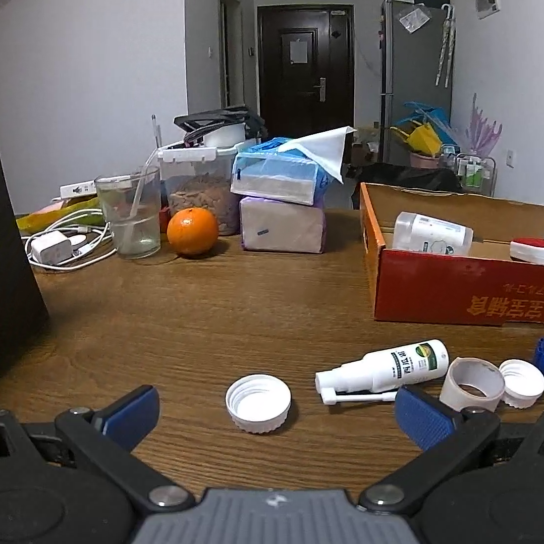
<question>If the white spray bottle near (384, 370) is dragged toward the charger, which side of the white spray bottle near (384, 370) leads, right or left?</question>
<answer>left</answer>
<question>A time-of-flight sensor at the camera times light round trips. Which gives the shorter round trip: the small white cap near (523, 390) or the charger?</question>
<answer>the small white cap</answer>
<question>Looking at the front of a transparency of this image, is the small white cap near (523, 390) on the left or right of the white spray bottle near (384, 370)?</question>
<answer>right</answer>
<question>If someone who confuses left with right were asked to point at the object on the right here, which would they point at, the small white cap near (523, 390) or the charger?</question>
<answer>the charger</answer>
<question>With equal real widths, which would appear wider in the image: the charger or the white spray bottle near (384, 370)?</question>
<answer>the white spray bottle</answer>
